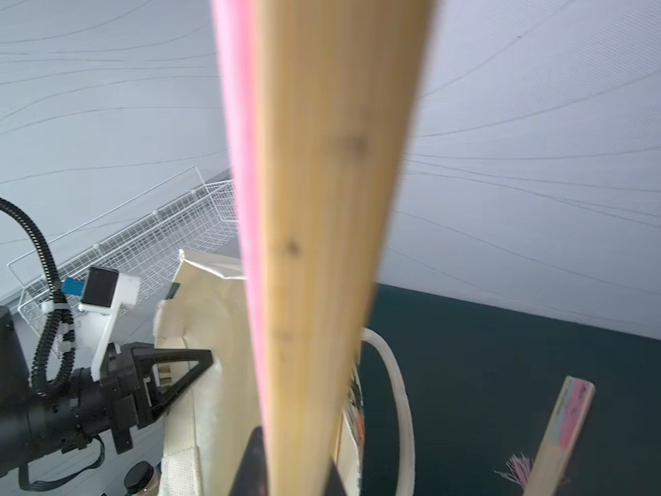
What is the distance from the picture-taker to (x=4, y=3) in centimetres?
46.9

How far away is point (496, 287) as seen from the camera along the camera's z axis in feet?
2.370

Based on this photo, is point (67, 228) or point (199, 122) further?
point (199, 122)

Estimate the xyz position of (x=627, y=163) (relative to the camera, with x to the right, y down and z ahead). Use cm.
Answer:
(36.6, -9.8, 50.5)

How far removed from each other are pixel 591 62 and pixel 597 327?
38.3 cm

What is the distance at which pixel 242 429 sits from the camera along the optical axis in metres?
0.324

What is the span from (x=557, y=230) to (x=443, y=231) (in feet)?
0.611

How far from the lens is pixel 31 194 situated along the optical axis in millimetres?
519

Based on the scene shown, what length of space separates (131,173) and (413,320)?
0.655 metres

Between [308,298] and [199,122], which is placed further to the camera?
[199,122]

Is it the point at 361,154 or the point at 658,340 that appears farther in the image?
the point at 658,340

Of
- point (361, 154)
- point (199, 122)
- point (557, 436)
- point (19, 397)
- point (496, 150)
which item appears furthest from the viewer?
point (199, 122)

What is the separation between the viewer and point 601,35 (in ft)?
1.514

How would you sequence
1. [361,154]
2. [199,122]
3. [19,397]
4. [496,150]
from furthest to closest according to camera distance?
[199,122], [496,150], [19,397], [361,154]

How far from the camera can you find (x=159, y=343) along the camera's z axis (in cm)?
33.0

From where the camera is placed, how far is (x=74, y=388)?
255mm

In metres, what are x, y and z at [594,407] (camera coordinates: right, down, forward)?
(0.346, 0.202, 0.521)

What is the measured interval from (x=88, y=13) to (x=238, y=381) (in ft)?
2.175

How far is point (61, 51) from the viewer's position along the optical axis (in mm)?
535

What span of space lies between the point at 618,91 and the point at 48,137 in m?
0.834

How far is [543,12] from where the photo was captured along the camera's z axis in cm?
48.2

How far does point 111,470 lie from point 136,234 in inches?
17.76

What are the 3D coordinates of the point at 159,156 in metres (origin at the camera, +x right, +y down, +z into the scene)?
(-0.360, -0.179, 0.675)
